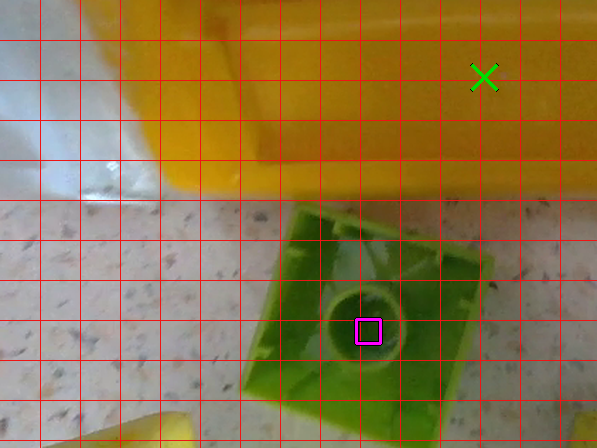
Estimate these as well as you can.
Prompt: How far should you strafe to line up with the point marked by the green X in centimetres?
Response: right 1.1 cm

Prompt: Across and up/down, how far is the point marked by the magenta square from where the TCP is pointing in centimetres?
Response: left 0.2 cm and up 1.2 cm

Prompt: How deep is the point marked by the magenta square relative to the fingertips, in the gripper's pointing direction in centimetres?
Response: 1.4 cm

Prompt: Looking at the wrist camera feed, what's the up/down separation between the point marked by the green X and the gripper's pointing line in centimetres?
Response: up 6.1 cm

